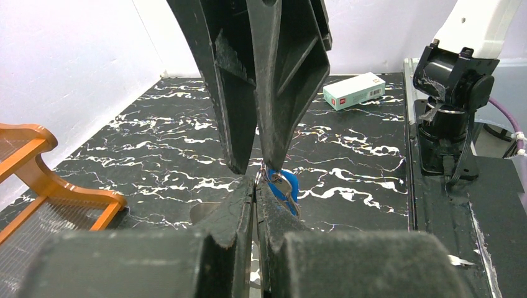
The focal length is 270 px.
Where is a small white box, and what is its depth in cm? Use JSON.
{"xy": [348, 92], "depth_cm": 54.5}
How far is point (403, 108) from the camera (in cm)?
52.3
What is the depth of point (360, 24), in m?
0.627
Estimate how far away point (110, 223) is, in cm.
43.5
